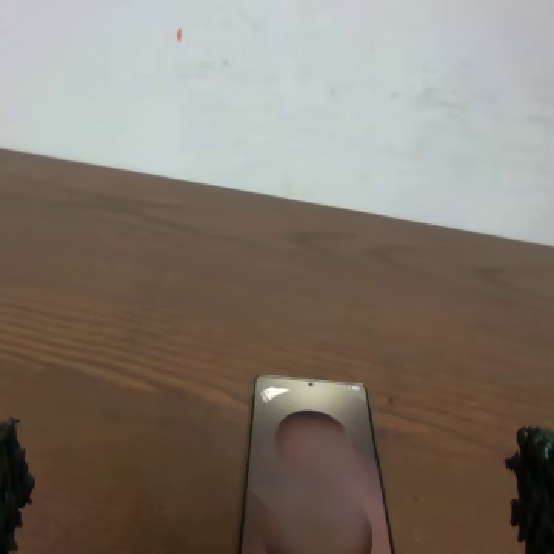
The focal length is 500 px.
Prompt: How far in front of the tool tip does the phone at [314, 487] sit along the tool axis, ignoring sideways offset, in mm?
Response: 130 mm

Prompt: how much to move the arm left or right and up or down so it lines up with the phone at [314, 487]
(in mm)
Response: right 19 mm; down 157 mm

